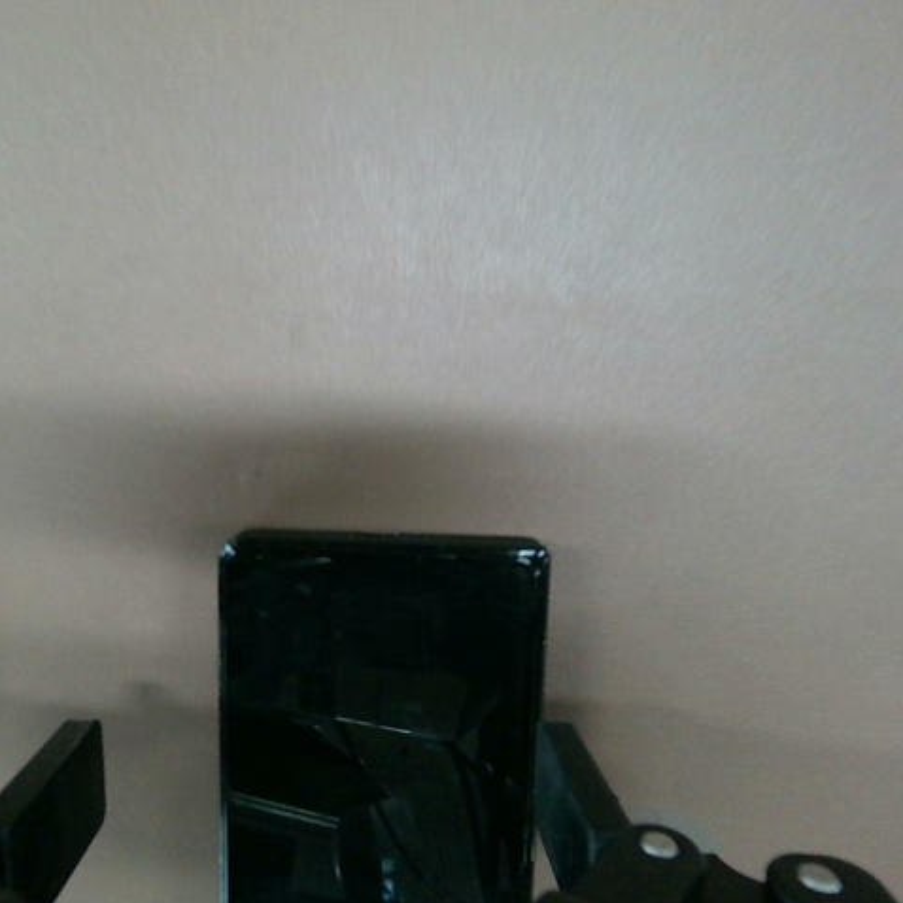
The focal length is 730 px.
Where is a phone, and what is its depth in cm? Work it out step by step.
Position in the image: (384, 656)
Edge pixels: (221, 718), (537, 718)
Size in the image = 537 - 221 = 316 px
True size ~ 6.7 cm
Distance = focal length * true size / size in the image = 730 * 6.7 / 316 = 15.5 cm
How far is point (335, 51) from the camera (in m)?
0.149
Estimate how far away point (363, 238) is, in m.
0.155
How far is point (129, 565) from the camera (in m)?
0.168
